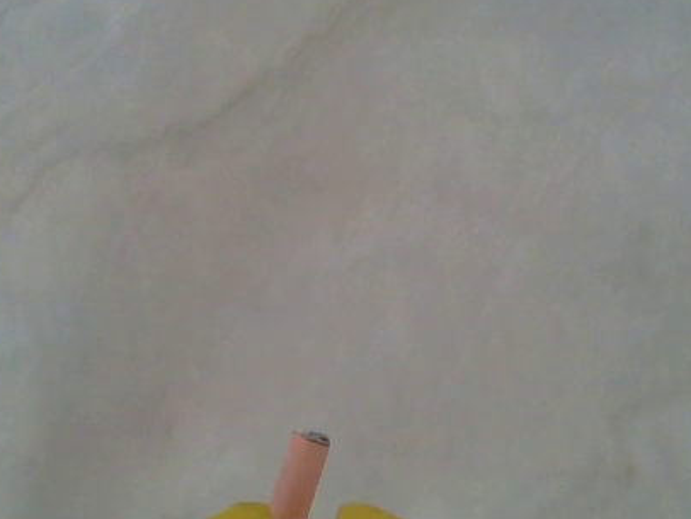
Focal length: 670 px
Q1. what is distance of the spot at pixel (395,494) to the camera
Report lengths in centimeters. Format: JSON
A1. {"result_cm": 25.3}

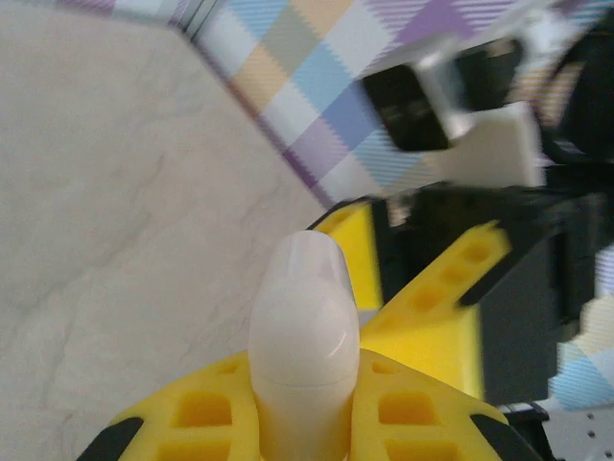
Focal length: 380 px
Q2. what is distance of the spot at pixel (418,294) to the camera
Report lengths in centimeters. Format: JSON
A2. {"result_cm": 11.8}

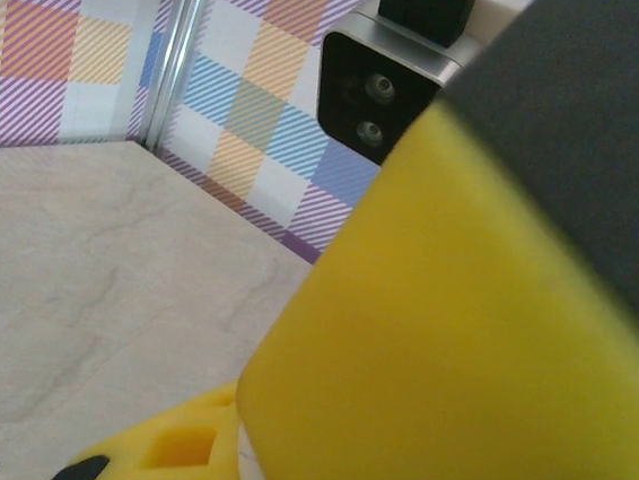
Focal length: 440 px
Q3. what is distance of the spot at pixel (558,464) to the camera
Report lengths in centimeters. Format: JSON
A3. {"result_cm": 3.2}

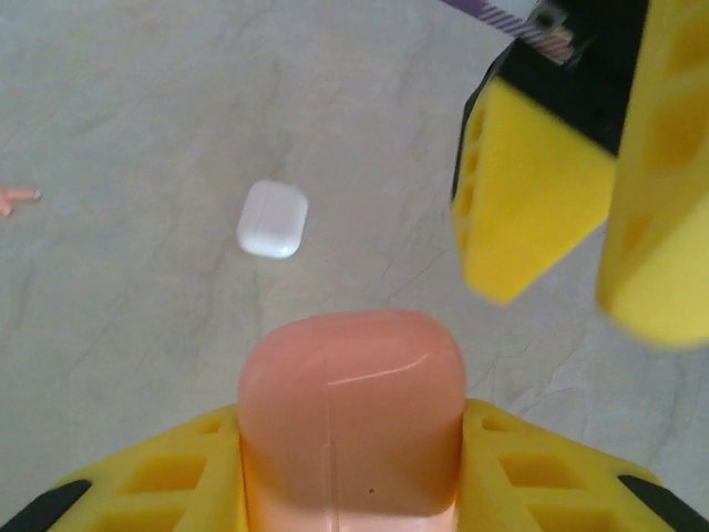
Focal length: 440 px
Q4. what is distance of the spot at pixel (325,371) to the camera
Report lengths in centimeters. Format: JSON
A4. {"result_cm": 7.1}

